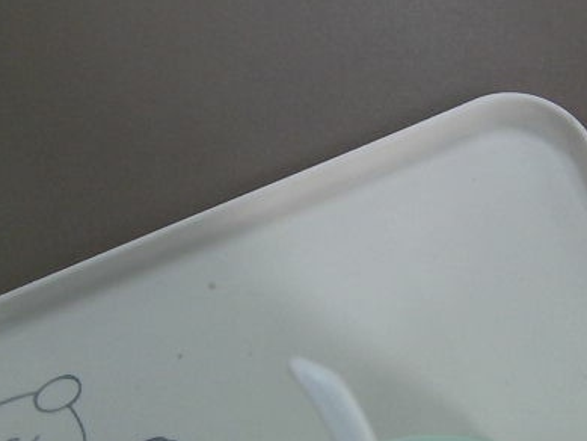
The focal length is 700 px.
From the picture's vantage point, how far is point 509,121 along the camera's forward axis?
0.899 ft

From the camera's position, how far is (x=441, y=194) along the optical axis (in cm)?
27.3

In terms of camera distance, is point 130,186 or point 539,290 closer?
point 539,290

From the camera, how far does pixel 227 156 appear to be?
0.945ft

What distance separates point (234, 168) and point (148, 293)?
0.198 feet

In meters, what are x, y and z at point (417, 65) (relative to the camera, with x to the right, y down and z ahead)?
(0.051, -0.063, 0.286)

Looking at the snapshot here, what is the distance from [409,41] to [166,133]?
0.107 metres

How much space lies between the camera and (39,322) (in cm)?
28.2

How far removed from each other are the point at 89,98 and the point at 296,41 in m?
0.089

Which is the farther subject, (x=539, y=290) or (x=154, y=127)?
(x=154, y=127)

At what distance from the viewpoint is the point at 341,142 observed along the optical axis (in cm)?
28.4

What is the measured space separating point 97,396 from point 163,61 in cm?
13.8

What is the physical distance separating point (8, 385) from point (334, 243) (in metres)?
0.139

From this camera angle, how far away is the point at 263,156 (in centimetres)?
28.6

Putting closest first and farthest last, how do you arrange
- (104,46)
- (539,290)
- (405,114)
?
(539,290) → (405,114) → (104,46)

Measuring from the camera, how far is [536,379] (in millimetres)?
255

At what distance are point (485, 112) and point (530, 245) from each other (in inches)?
2.19

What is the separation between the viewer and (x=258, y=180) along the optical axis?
0.934ft

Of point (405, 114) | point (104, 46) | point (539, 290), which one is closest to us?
point (539, 290)

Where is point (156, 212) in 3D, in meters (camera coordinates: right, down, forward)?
(-0.055, -0.003, 0.287)

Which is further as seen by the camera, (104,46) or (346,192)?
(104,46)

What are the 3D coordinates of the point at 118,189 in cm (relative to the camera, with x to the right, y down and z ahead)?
(-7.0, -1.2, 29.1)

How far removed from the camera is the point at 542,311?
259mm
